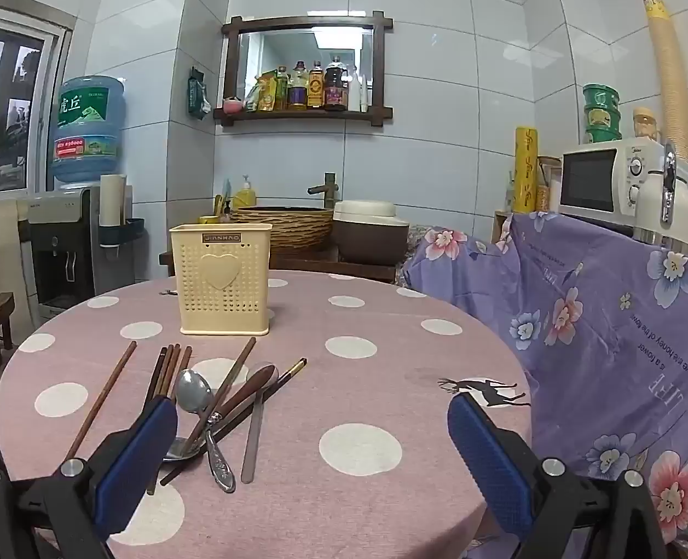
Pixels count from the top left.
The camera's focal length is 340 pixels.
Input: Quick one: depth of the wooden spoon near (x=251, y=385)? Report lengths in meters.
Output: 0.314 meters
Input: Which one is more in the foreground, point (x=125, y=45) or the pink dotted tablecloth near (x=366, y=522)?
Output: the pink dotted tablecloth near (x=366, y=522)
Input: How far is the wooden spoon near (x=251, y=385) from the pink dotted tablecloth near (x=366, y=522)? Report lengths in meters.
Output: 0.179 meters
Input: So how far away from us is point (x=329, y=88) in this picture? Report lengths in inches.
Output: 48.0 inches
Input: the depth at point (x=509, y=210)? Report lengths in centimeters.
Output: 136.5 centimeters
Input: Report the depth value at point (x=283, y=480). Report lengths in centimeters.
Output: 21.9 centimeters
